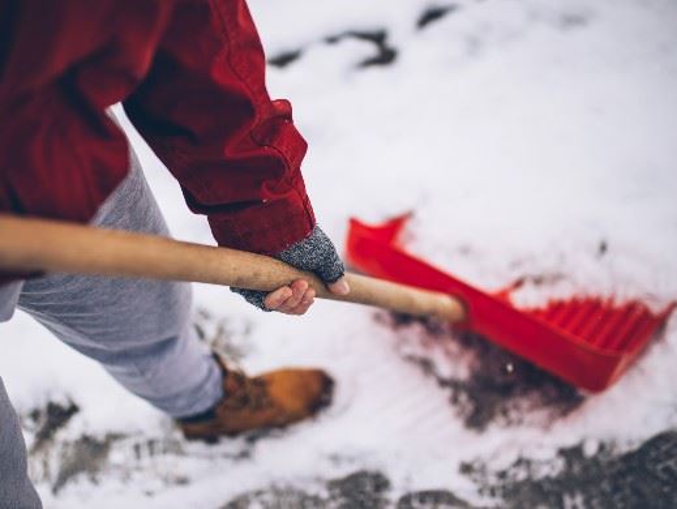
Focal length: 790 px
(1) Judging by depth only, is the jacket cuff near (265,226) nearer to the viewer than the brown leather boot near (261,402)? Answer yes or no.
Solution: Yes
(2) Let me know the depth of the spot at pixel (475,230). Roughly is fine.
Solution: About 143 cm
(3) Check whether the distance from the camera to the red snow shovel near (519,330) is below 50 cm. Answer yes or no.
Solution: No
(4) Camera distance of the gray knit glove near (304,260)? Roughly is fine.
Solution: About 92 cm
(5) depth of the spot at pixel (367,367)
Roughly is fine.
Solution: About 134 cm
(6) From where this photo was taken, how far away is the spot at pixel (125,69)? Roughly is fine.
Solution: About 71 cm
